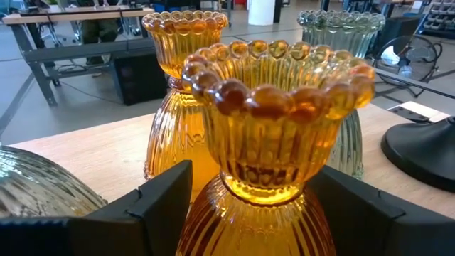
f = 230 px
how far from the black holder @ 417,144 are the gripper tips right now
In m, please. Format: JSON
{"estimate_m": 0.129}
